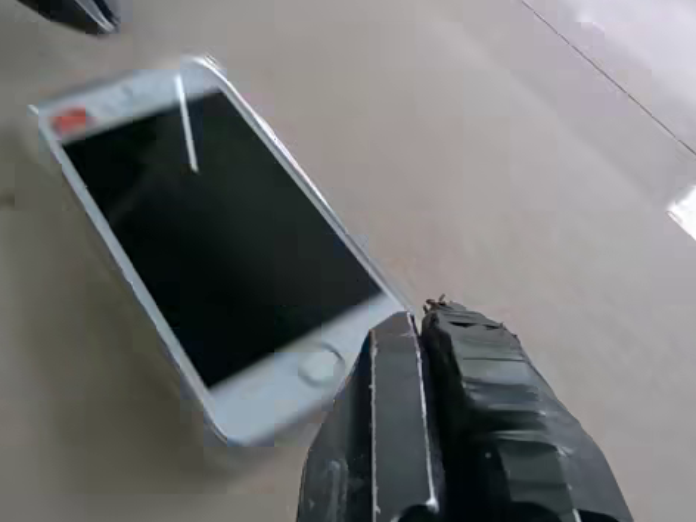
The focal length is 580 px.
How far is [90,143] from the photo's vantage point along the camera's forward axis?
17.4cm

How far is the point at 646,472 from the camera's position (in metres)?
0.15

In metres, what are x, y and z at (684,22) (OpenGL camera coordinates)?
(0.150, 0.106, -0.256)

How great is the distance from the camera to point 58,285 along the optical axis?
15.2 cm

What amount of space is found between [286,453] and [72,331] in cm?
6.2

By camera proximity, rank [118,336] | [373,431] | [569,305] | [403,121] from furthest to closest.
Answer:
[403,121] → [569,305] → [118,336] → [373,431]

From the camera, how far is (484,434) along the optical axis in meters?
0.06

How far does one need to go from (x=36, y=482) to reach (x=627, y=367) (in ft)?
0.51

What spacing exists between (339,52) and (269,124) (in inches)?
1.74

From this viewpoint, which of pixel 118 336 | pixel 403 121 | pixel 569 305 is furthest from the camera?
pixel 403 121

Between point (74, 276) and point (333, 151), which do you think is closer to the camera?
point (74, 276)

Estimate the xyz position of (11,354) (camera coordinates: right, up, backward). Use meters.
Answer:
(-0.082, -0.023, -0.142)

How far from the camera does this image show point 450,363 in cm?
7.3

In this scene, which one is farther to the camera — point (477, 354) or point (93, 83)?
point (93, 83)

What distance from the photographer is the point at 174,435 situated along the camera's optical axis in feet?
0.45

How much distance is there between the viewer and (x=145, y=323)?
15.0 centimetres

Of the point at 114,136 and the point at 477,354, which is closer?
the point at 477,354

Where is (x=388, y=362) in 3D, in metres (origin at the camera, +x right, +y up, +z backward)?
(0.005, -0.013, -0.075)

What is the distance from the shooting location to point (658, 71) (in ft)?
0.77

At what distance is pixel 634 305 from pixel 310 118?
11.8cm

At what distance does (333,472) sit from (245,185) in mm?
125

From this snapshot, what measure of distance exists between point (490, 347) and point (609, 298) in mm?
116

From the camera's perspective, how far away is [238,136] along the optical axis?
183 millimetres
